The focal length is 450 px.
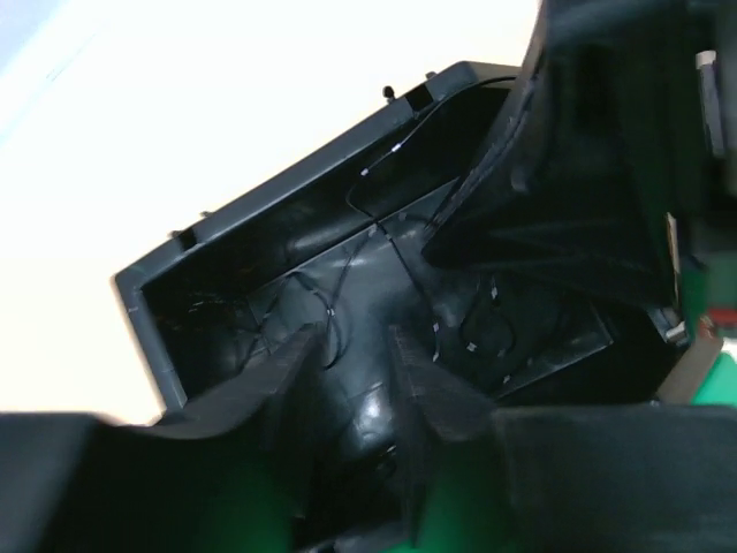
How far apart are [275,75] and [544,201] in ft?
0.591

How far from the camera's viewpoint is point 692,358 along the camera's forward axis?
0.472ft

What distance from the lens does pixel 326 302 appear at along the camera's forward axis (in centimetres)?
21.7

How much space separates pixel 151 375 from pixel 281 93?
155mm

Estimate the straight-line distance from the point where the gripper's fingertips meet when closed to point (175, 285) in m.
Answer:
0.066

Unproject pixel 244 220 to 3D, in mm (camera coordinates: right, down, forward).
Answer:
(-41, -20, 144)

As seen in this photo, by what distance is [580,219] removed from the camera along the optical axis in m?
0.103

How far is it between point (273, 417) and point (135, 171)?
0.223 m

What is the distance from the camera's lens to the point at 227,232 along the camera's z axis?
0.145 meters

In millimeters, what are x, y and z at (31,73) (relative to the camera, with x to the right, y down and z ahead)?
(-207, -128, 272)

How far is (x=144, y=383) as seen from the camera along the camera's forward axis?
242 millimetres

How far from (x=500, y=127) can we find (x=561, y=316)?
109 mm

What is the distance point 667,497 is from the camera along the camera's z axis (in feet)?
0.100

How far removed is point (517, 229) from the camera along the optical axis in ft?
0.401

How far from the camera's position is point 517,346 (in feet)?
0.650

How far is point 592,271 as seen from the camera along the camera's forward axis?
0.122m

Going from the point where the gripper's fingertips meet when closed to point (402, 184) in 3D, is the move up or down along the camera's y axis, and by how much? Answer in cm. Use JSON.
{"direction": "up", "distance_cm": 5.5}

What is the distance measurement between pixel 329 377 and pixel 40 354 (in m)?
0.176

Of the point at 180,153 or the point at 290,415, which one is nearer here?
the point at 290,415

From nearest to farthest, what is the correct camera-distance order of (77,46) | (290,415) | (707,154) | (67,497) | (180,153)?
(67,497), (707,154), (290,415), (180,153), (77,46)

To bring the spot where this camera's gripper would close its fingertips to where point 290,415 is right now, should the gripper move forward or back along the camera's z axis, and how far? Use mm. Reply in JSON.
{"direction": "back", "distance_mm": 58}

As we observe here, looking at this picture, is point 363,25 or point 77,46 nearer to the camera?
point 363,25

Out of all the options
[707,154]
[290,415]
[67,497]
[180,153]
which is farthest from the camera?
[180,153]

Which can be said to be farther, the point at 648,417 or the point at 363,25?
the point at 363,25

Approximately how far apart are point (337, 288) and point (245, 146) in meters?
0.090

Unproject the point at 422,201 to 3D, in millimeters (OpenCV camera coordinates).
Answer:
(23, -38, 209)

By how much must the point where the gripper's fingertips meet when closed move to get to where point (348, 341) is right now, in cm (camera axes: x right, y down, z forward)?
(-0.5, 1.2, 6.5)
